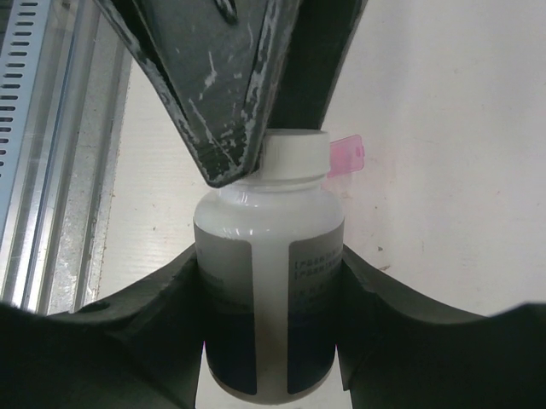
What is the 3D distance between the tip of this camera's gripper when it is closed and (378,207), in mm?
162

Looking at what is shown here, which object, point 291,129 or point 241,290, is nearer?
point 241,290

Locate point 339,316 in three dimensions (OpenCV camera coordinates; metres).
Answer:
(0.023, 0.039, 0.118)

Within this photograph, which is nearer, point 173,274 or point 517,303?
point 173,274

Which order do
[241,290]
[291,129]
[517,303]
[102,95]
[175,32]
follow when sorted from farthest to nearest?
1. [102,95]
2. [517,303]
3. [291,129]
4. [241,290]
5. [175,32]

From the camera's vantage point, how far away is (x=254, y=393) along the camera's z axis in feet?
0.354

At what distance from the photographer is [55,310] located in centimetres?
27.0

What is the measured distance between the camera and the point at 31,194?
28.7cm

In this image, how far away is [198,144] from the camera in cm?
8.0

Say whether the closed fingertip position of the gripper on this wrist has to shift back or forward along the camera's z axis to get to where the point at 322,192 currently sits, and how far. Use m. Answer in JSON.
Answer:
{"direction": "back", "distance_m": 0.047}

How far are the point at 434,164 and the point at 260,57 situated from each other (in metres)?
0.264

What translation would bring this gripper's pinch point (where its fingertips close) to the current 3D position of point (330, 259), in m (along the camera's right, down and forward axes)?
(0.019, -0.001, -0.047)

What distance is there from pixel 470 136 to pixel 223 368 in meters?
0.292

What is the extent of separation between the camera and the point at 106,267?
0.894 feet

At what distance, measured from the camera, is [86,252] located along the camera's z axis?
10.96 inches

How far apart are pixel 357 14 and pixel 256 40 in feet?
0.187

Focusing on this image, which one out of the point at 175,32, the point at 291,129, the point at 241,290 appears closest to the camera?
the point at 175,32

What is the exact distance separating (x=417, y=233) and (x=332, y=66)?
207 millimetres

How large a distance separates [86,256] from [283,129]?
0.781 ft

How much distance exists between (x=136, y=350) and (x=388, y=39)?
0.341 meters

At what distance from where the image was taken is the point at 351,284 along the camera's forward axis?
104mm

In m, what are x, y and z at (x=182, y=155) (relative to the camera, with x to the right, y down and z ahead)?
(-0.080, -0.045, 0.291)

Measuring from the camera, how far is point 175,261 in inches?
4.52

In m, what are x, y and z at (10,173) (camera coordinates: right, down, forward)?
(-0.233, -0.030, 0.291)

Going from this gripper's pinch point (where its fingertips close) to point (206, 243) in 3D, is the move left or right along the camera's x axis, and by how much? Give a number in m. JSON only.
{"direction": "left", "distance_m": 0.019}

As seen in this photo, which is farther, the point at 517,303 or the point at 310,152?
the point at 517,303

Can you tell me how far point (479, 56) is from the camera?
1.020 feet
